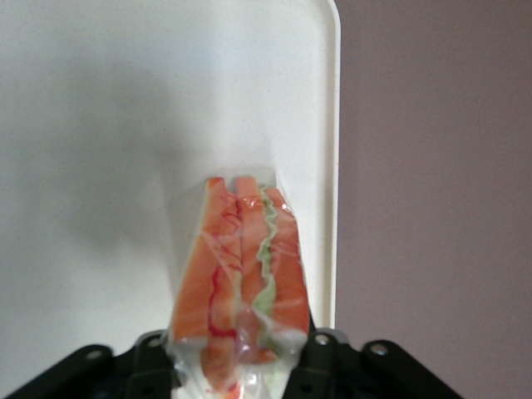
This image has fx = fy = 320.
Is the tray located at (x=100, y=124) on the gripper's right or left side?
Left
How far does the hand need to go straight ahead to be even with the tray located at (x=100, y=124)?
39 millimetres
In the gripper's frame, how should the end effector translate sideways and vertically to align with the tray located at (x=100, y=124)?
87 millimetres left and 92 millimetres up
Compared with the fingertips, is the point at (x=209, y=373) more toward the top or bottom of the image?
Bottom
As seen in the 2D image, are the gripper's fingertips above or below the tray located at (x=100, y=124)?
Below
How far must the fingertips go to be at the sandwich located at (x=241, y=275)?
26 millimetres
